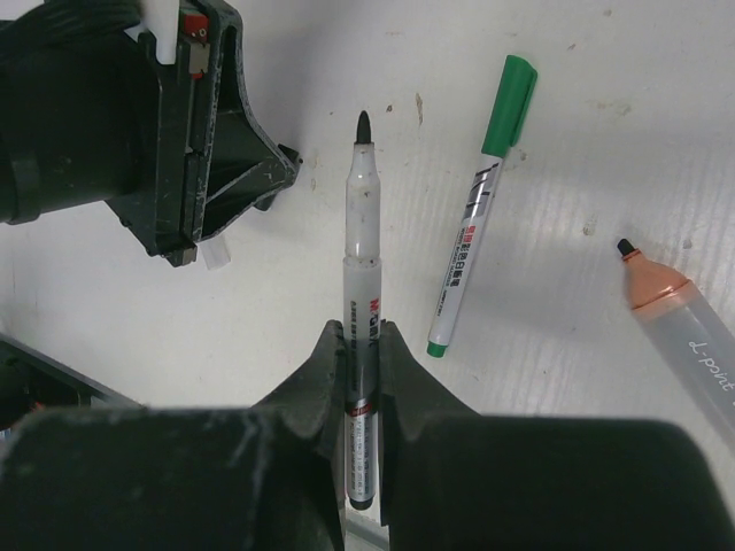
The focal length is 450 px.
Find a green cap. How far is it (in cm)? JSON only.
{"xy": [519, 75], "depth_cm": 18.8}
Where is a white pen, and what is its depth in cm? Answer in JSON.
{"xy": [361, 266], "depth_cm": 11.0}
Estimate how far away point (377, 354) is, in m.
0.120
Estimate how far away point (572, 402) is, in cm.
20.2
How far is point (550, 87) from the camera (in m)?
0.191
